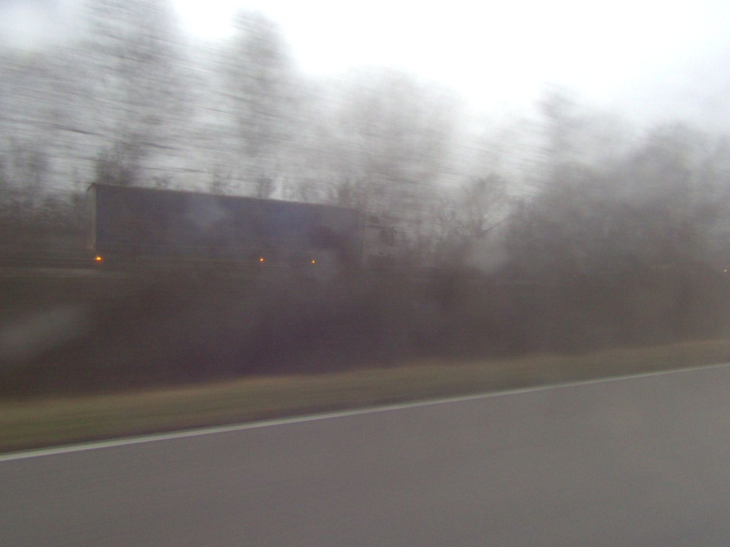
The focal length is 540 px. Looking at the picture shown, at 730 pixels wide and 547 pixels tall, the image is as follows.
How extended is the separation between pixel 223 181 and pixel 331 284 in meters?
3.27

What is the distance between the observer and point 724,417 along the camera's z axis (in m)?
6.25

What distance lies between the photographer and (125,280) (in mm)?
9064

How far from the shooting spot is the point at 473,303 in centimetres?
1315

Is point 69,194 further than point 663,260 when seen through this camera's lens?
No

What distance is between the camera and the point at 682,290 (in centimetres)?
1871

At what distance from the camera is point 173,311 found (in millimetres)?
9499

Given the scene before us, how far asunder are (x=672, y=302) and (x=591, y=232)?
4.09m

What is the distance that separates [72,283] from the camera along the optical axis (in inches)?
325

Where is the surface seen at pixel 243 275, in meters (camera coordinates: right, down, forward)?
(-2.36, 0.04, 10.22)

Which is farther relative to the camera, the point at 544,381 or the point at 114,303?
the point at 114,303

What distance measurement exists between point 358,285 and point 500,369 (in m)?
3.59

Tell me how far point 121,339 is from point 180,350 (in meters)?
1.02

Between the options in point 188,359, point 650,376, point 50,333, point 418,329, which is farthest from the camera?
point 418,329

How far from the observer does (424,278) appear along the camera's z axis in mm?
12875

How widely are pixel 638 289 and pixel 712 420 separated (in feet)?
41.0

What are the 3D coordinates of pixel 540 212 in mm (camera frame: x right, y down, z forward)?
(5337, -1783, 16896)

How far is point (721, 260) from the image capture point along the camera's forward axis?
76.4 ft

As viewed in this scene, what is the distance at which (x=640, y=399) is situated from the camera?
706 centimetres

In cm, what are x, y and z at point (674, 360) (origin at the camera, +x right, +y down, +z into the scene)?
(592, 162, 1077)

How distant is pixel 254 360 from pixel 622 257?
43.2ft

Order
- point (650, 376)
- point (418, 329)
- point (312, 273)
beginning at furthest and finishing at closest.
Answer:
point (418, 329)
point (312, 273)
point (650, 376)

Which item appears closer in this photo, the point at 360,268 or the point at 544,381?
the point at 544,381
